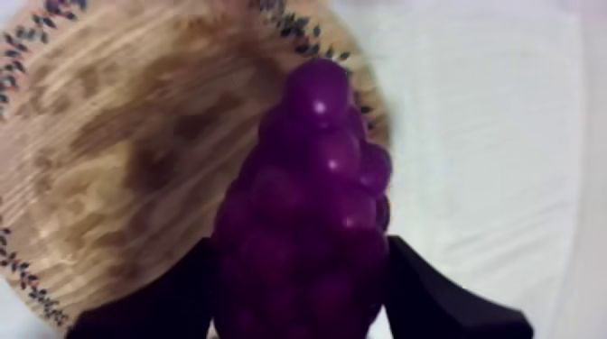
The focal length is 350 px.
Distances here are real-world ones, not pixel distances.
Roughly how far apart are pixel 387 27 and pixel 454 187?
0.431 ft

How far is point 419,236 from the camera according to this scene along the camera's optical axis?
0.863ft

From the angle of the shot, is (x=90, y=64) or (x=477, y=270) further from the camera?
(x=477, y=270)

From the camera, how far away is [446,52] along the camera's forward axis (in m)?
0.225

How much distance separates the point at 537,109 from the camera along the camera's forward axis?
260 mm

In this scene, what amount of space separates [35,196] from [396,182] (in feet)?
0.835

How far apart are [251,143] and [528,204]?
0.257 meters

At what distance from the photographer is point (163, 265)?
21.9cm

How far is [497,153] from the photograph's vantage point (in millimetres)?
260

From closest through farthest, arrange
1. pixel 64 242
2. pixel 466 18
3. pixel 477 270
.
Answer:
pixel 64 242 → pixel 466 18 → pixel 477 270

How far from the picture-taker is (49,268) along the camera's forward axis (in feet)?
0.637

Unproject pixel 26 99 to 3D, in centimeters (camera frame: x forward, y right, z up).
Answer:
(16.5, -18.2, 4.5)

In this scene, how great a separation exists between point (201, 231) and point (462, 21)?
0.764 feet

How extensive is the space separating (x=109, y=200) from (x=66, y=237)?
0.156 feet

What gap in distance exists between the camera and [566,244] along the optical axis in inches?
12.75

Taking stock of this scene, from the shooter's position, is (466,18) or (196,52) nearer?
(196,52)

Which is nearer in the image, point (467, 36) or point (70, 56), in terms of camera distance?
point (70, 56)

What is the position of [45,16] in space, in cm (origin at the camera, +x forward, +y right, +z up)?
(15.2, -16.2, 9.4)

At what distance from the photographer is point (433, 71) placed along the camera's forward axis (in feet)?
0.743

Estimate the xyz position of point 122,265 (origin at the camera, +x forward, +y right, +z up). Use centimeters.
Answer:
(21.1, -13.2, -6.6)

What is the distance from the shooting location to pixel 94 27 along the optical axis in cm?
16.6

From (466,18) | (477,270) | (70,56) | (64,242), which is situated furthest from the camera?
(477,270)

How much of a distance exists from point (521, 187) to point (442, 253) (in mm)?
98
